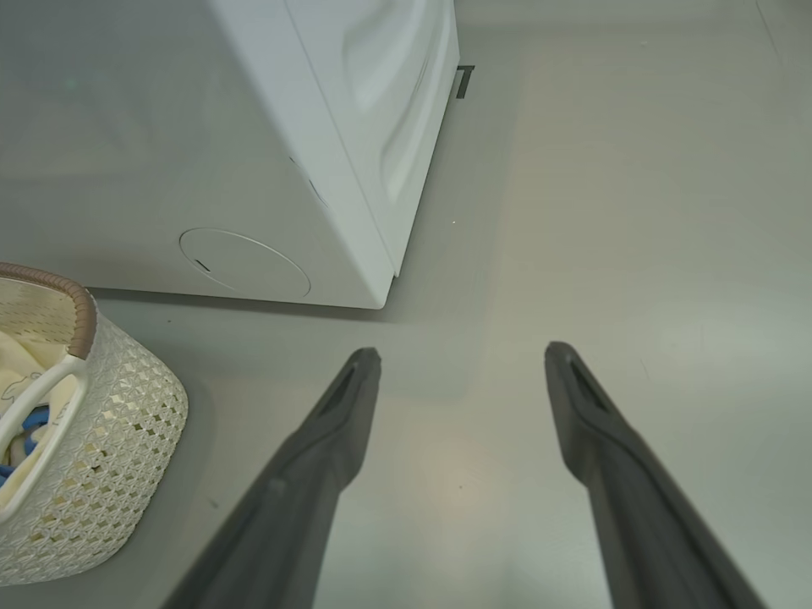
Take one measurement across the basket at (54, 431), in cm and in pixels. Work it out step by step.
Actual size ≈ 22.1 cm
Edge pixels: (54, 275), (54, 578)
Size in pixels = 578 − 275 = 303 px
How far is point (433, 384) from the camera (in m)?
0.38
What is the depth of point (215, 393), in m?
0.40
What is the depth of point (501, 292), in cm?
41.8
